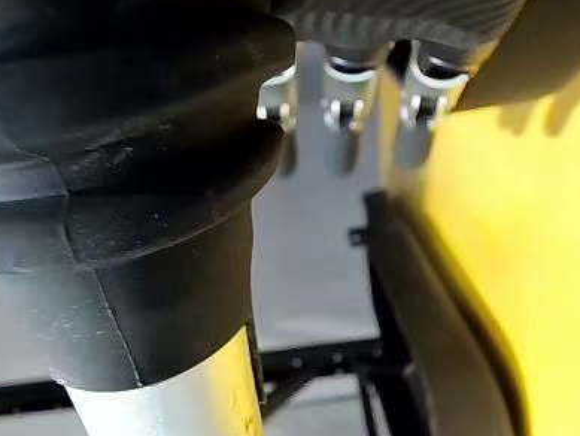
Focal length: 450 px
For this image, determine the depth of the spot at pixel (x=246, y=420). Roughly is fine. 9 centimetres
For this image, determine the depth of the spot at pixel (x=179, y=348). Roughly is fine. 7 centimetres
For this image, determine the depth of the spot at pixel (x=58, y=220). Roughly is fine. 6 centimetres
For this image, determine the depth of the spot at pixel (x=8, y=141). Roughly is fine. 5 centimetres
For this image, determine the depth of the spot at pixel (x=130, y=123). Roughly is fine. 5 centimetres
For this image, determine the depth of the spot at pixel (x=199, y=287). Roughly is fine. 7 centimetres
